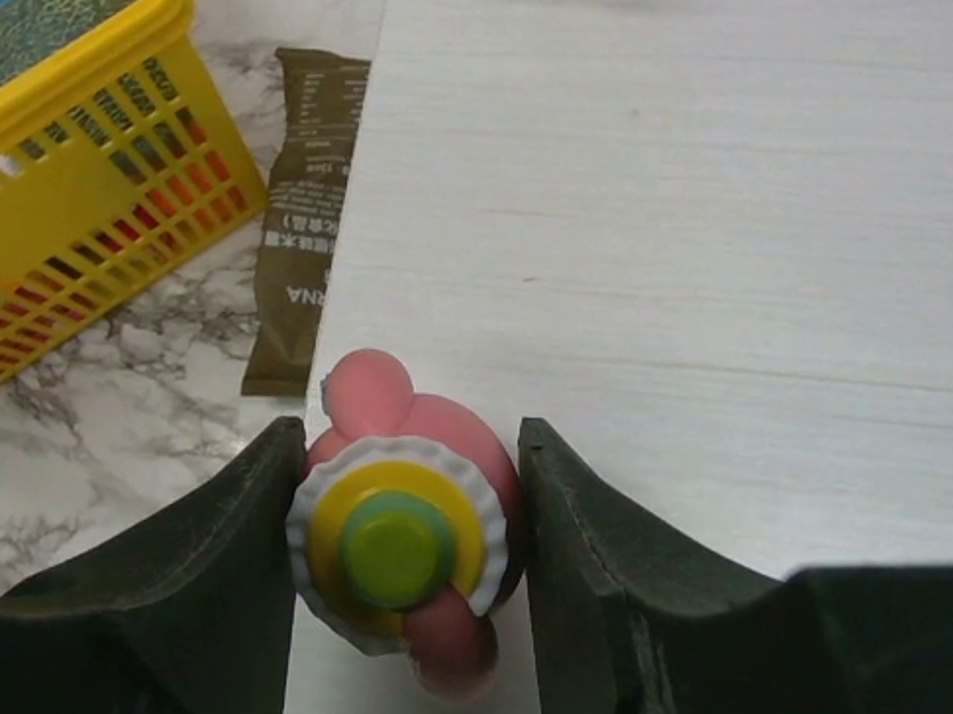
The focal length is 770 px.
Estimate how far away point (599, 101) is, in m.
0.192
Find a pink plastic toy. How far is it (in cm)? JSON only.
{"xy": [408, 509], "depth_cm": 11.0}
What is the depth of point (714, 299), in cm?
17.3
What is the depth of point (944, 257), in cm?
16.8
